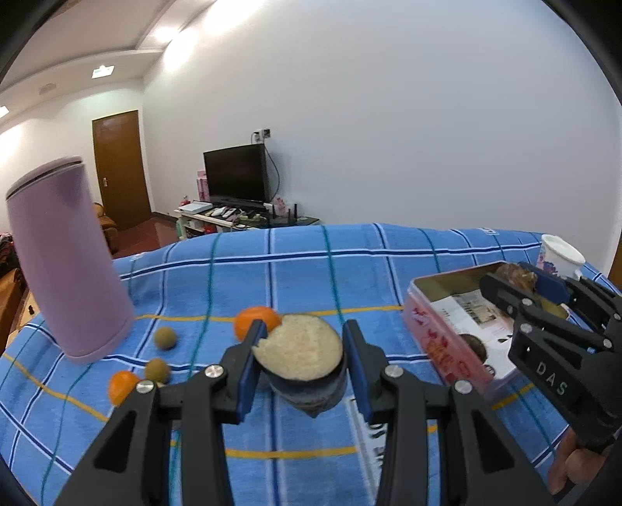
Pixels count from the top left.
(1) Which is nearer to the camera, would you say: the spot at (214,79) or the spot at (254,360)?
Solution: spot at (254,360)
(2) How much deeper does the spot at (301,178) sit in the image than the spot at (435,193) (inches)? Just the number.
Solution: 18.9
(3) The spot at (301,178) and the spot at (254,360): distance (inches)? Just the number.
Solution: 63.4
